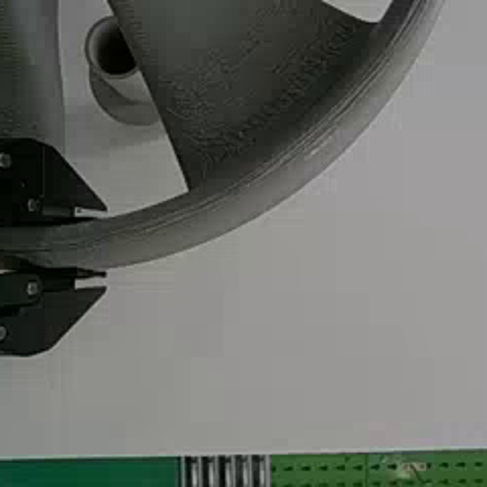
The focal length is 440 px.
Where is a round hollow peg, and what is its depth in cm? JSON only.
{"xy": [122, 86], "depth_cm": 25.6}
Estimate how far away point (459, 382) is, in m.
0.37
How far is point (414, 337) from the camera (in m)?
0.37
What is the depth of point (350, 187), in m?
0.37
